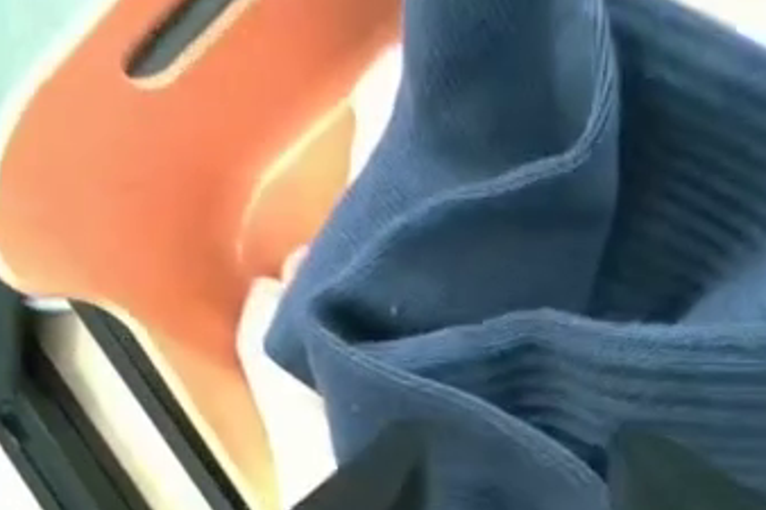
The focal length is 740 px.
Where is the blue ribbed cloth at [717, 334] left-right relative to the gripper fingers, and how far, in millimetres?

From here, 27 millimetres to the right.

